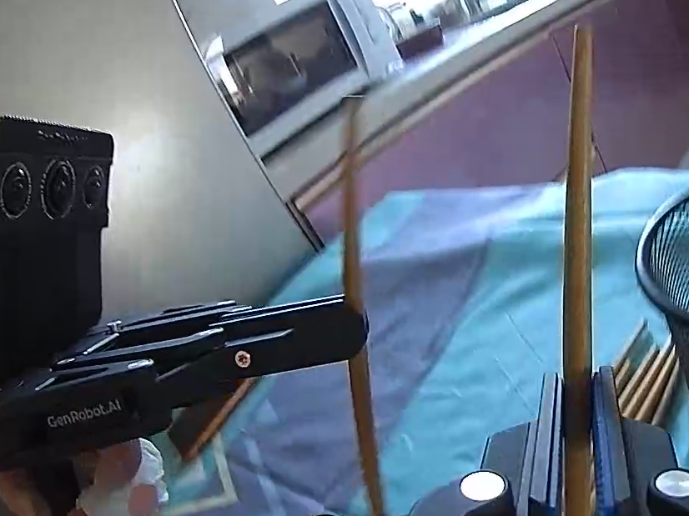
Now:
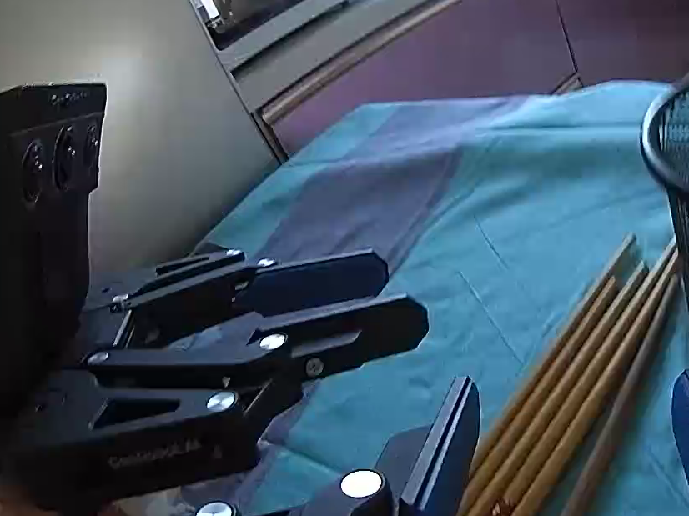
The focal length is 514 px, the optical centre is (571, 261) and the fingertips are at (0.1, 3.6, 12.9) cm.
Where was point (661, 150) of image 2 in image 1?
[650, 270]
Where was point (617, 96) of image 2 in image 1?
[628, 185]
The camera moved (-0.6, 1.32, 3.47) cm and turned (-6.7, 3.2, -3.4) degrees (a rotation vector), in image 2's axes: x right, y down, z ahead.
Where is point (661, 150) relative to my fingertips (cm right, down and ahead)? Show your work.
In image 1: (650, 270)
Lens distortion: small
Without the rotation = (650, 270) rotated by (6.7, -3.2, 3.4) degrees = (622, 214)
Disparity in y = 214 - 150 = 64 px
Pixels from centre = 214 - 261 = -47 px
Depth = (focal length · move down - pixels from centre · move ahead) / disparity = (514 · 1.32 - (-47) · 3.47) / 64 = (678.48 - (-163.09)) / 64 = 841.57 / 64 = 13.1 cm
Right of the camera = (x - centre x) · depth / focal length = (661 - 571) · 13.1 / 514 = 2.3 cm
Down from the camera = (y - centre y) · depth / focal length = (150 - 261) · 13.1 / 514 = -2.8 cm
From the fingertips = (right, down, depth) - fingertips = (2.3, -2.8, 13.1) - (0.1, 3.6, 12.9) = (2.2, -6.4, 0.2) cm
Between the fingers? no
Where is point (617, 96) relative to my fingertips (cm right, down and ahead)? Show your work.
In image 1: (628, 185)
Lens distortion: too large to triangulate
Depth by eye ≈ 32.7 cm
Right of the camera ≈ 3.0 cm
Down from the camera ≈ -11.0 cm
From the fingertips = (right, down, depth) - fingertips = (3.0, -11.0, 32.7) - (0.1, 3.6, 12.9) = (2.9, -14.6, 19.8) cm
Between the fingers? no
